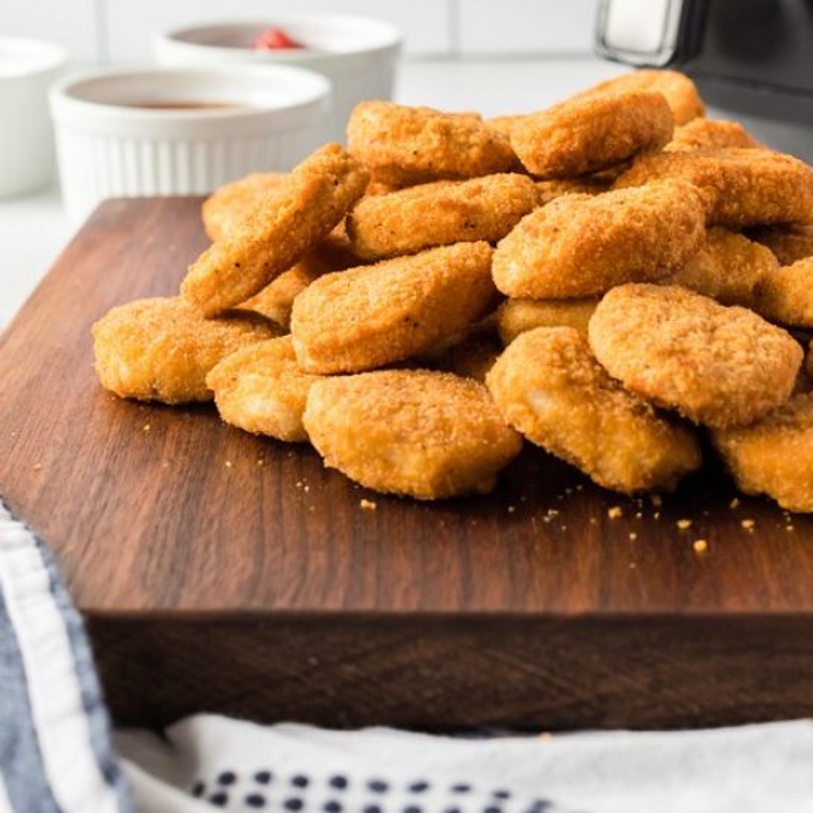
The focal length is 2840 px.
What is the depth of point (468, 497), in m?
0.678
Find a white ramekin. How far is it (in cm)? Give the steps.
Location: (182, 134)
Edges: (57, 146), (327, 107)
Span in pixels = sqrt((327 - 57)^2 + (146 - 107)^2) = 273 px
Actual span: about 8.9 cm
Distance from the camera = focal length * actual span / span in pixels = 2840 * 8.9 / 273 = 92.6 cm
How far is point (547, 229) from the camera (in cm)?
69.8
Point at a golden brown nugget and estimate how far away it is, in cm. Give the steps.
Location: (410, 433)
Edges: (305, 413), (519, 451)
Span in pixels = sqrt((519 - 305)^2 + (451 - 413)^2) = 217 px
Actual span: about 5.2 cm
Distance from the camera = focal length * actual span / span in pixels = 2840 * 5.2 / 217 = 68.1 cm
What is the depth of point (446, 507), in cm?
67.4
